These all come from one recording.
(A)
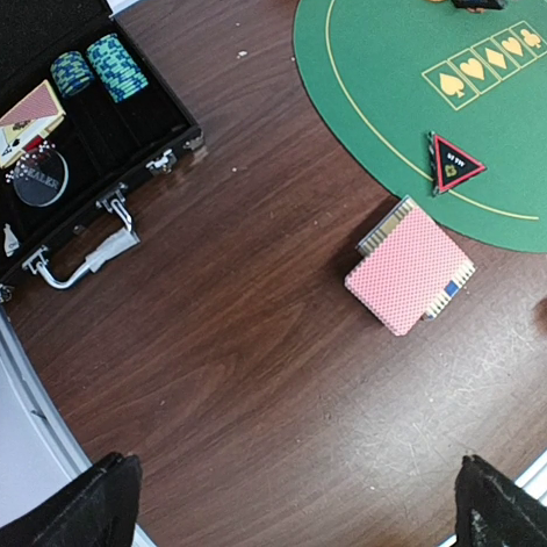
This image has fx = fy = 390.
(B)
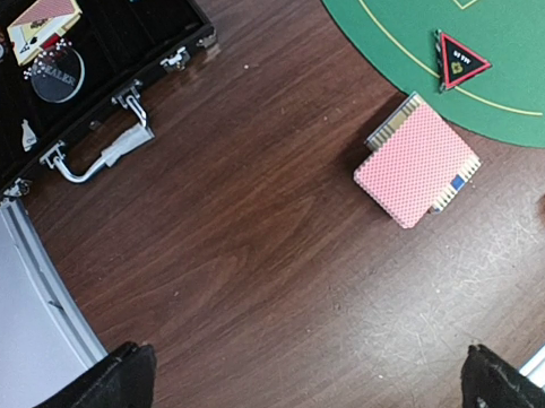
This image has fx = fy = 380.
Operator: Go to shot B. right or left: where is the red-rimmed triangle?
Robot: Right
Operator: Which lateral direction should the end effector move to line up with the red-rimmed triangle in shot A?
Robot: Right
